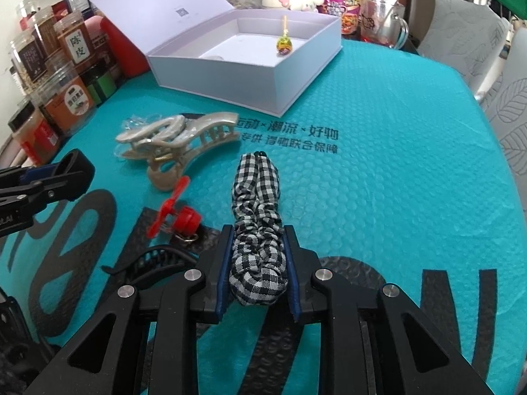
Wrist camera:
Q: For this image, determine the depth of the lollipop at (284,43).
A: I'd estimate 295 millimeters.
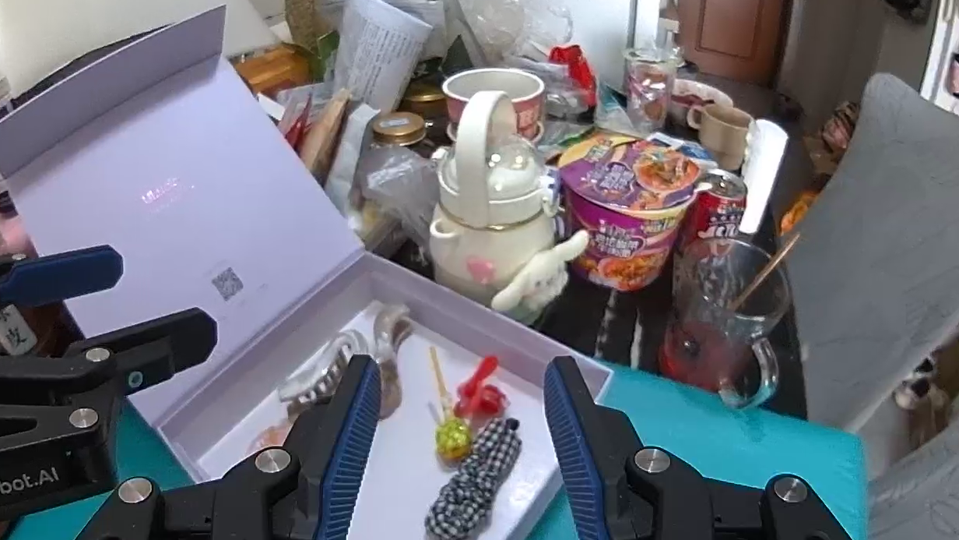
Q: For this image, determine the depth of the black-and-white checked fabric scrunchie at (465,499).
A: I'd estimate 258 millimeters.
